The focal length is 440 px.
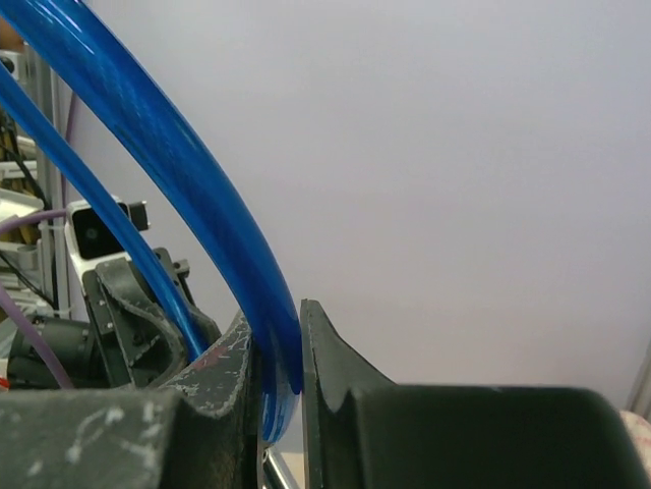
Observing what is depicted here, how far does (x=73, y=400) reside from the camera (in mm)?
32

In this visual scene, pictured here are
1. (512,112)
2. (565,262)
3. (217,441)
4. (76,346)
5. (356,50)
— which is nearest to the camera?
(217,441)

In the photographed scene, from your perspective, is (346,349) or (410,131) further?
(410,131)

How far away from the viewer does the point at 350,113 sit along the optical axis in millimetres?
643

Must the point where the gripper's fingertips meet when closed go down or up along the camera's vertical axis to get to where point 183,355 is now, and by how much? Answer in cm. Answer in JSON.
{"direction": "down", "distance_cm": 4.0}

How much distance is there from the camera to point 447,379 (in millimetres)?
788

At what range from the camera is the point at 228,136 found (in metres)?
0.638

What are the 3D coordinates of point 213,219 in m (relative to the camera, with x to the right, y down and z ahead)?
(-0.023, -0.005, 0.089)

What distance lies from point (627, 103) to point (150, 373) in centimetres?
74.4

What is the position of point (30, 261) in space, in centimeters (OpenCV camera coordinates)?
(-44.9, 2.6, 64.1)

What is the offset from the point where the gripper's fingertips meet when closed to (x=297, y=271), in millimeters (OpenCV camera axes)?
(-34, 22, 558)

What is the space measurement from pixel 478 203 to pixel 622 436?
702 millimetres

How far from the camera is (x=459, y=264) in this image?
725 mm

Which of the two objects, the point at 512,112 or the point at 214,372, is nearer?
the point at 214,372

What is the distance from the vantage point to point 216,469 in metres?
0.053

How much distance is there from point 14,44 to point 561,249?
852mm

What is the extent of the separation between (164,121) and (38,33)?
0.025m

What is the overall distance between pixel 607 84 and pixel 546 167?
5.56 inches

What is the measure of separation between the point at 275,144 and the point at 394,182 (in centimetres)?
18.9

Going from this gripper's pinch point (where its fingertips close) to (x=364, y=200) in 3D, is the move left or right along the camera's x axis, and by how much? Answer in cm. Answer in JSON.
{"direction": "right", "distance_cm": 7.1}

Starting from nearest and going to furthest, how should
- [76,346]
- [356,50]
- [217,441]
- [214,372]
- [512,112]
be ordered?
[217,441], [214,372], [76,346], [356,50], [512,112]

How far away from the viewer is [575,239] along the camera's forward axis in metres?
0.730

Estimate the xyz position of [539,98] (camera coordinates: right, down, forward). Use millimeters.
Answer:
(313, -214, 658)

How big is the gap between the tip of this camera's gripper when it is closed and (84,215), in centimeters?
23.9

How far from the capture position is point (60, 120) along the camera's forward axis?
0.597m

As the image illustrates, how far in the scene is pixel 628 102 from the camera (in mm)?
670

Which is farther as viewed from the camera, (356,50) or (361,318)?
(361,318)
